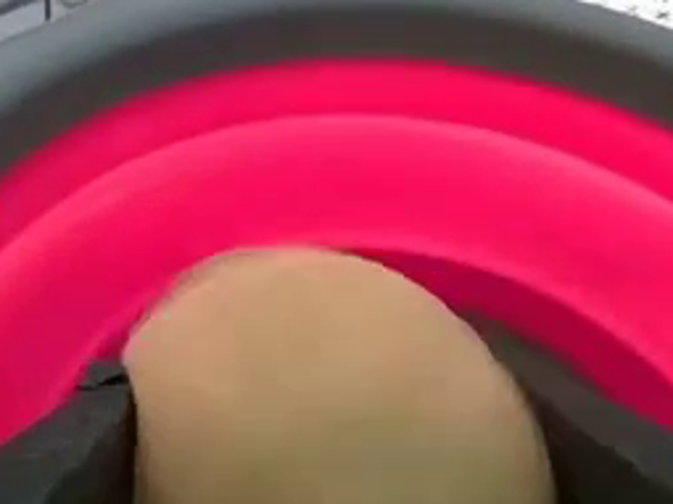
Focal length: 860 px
Q1. How much distance separates the camera from the olive-brown fruit located at (341, 468)? (Unit: centimetres) Digits only.
A1. 8.7

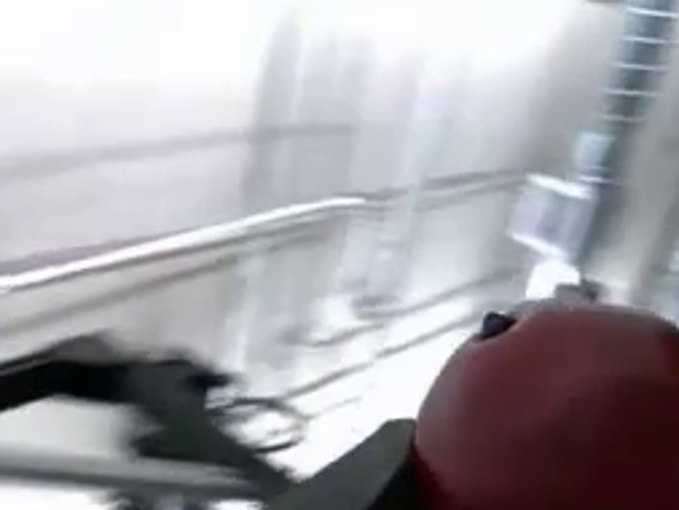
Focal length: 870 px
Q2. How much distance separates the camera from pixel (629, 256)? (Unit: centimetres) Digits only.
A2. 355.9

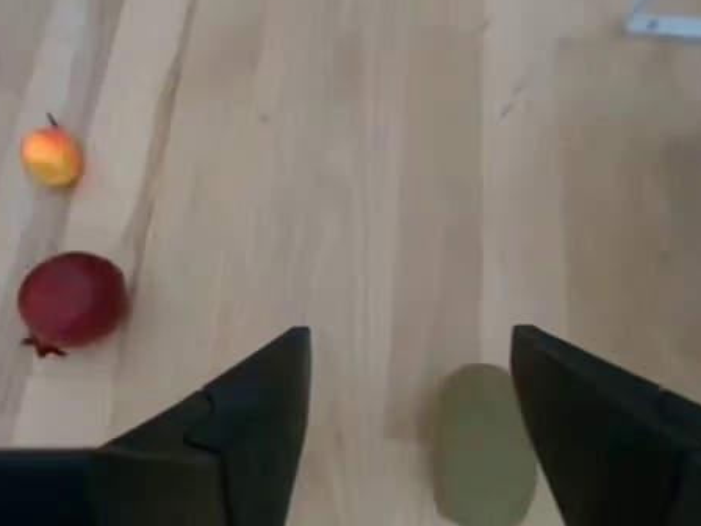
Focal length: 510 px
Q3. How much distance separates the camera from pixel (421, 160)? (Unit: centimetres) Digits only.
A3. 29.5

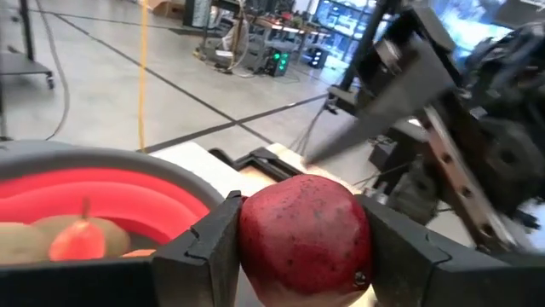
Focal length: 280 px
Q4. How much distance separates the camera from pixel (436, 238)? (Unit: centimetres) Digits only.
A4. 6.9

